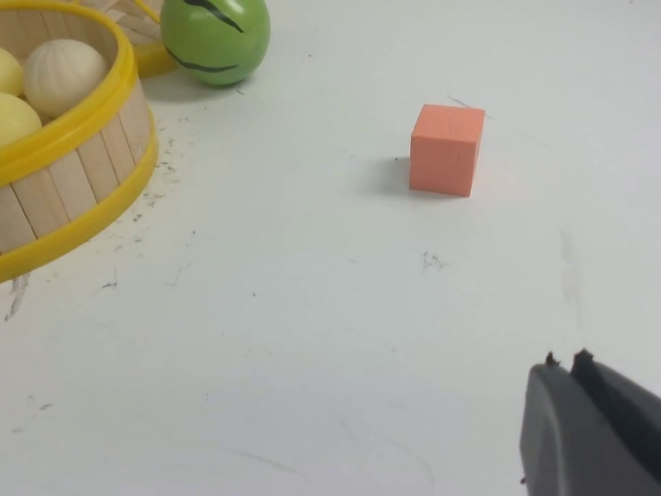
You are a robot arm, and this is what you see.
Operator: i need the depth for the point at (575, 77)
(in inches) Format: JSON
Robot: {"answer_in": 17.1}
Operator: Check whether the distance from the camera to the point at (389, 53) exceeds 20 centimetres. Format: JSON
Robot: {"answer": true}
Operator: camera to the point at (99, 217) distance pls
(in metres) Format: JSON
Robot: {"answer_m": 0.344}
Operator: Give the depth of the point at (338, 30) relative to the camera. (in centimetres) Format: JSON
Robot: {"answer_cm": 51.3}
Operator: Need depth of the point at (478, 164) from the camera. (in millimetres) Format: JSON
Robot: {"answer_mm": 370}
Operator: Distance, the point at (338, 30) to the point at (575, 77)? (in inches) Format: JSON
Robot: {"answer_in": 7.4}
